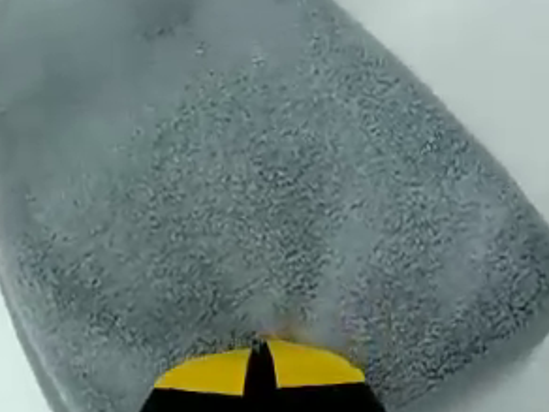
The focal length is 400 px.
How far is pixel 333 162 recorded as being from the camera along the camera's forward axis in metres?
0.13

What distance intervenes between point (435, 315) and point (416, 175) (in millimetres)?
47

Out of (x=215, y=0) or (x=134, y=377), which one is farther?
(x=215, y=0)

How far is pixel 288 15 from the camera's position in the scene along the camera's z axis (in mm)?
153

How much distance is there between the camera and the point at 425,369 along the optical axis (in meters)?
0.11

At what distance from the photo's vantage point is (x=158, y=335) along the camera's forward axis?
11.8cm

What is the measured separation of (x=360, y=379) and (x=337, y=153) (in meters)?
0.07

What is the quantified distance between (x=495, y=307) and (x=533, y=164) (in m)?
0.07

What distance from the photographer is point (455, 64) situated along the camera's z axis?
0.528ft

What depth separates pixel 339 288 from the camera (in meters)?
0.12

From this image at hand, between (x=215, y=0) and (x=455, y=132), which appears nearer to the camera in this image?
(x=455, y=132)

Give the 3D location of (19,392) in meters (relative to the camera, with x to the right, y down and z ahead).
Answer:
(-0.102, 0.079, 0.125)

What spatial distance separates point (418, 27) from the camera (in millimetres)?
168

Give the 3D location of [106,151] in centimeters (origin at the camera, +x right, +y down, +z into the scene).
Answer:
(-6.4, -2.0, 14.0)

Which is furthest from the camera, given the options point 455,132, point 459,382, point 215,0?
point 215,0

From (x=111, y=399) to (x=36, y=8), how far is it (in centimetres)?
19.4

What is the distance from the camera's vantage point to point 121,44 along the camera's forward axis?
0.507 ft

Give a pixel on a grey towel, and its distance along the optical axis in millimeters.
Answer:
(235, 140), 138 millimeters
